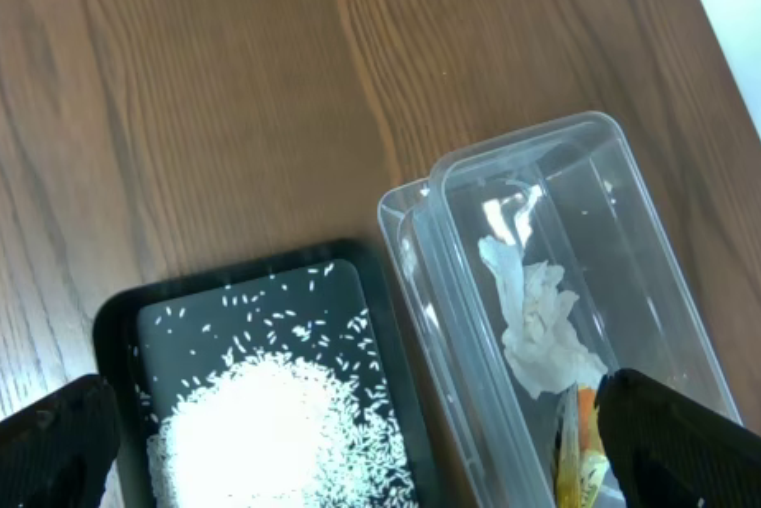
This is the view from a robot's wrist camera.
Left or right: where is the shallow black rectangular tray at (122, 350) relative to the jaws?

That's left.

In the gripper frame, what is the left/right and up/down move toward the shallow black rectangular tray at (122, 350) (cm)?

The gripper should go 15.6cm to the left and 17.0cm down.

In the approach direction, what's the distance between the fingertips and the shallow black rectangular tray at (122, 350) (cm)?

About 21.1cm, forward only.

